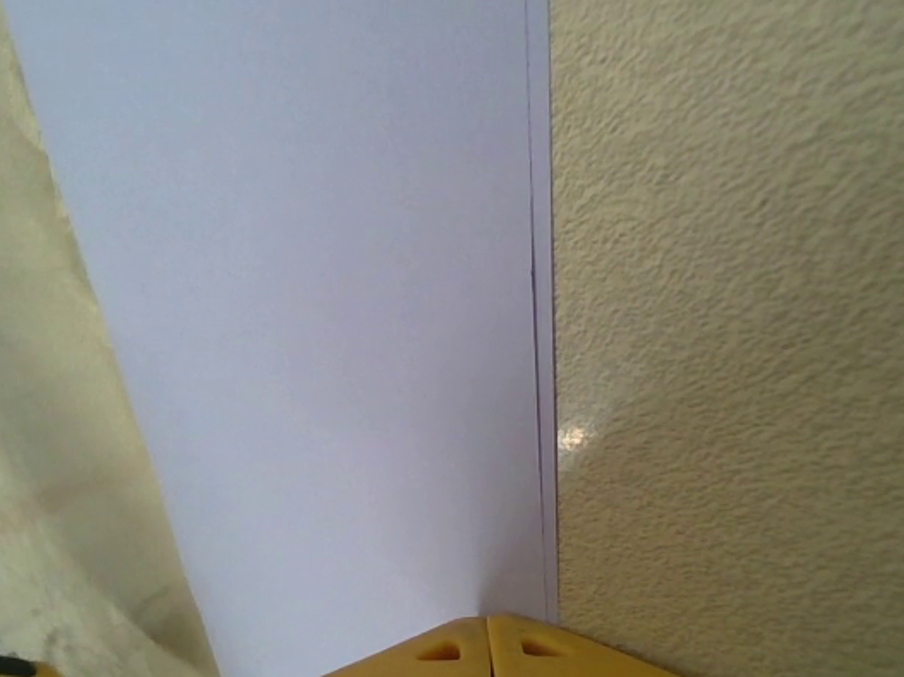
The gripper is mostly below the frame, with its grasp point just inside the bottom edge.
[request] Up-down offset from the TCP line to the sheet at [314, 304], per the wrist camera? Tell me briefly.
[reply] Roughly 45 mm up.
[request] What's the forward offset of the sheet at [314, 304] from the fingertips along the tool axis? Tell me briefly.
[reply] Around 13 mm to go.
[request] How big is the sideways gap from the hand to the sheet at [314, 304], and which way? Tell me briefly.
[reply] Something like 24 mm left.
